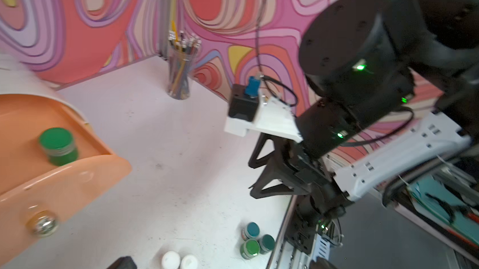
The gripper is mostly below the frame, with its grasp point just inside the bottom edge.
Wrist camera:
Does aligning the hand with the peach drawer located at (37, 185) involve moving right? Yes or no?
no
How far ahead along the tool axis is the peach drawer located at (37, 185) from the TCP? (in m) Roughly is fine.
Around 0.07 m forward.
